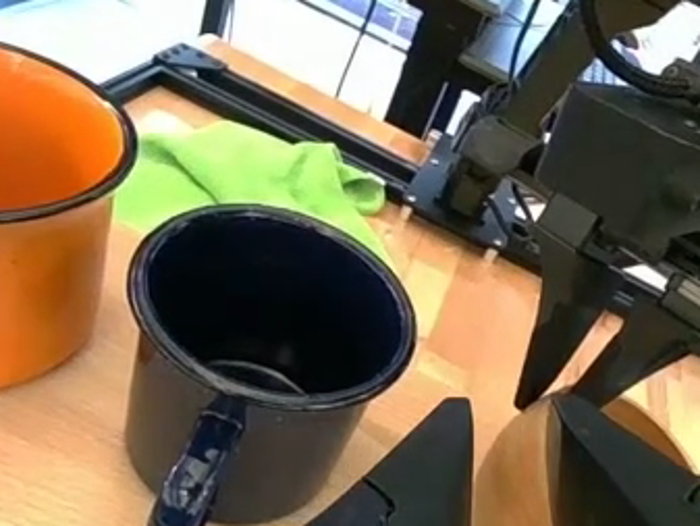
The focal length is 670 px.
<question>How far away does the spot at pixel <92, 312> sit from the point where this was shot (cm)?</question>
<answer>Close to 30.8 cm.</answer>
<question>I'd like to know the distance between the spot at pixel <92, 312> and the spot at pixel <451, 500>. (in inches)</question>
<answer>Estimated: 10.6 in.</answer>
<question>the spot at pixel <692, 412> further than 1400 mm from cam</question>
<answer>No</answer>
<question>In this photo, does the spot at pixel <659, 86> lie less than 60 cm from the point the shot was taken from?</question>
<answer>Yes</answer>
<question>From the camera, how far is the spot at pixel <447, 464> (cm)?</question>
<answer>It's roughly 7.7 cm from the lens.</answer>
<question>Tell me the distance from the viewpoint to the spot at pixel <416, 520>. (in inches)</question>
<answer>Estimated at 2.5 in.</answer>
